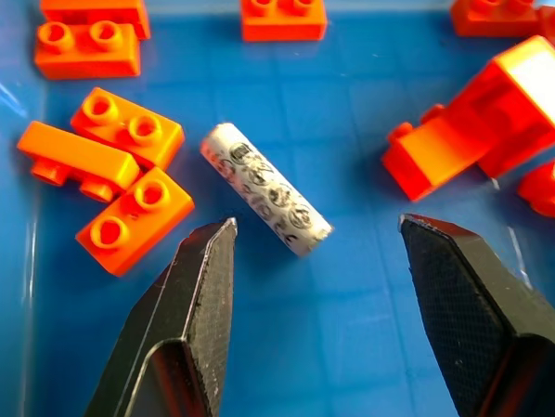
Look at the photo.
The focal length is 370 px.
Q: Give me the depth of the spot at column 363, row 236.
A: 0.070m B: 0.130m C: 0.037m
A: B
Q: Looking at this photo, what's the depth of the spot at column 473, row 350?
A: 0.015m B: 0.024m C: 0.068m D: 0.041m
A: C
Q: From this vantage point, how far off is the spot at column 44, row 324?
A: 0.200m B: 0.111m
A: B
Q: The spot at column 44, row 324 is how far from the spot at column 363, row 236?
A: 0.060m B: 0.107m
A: B
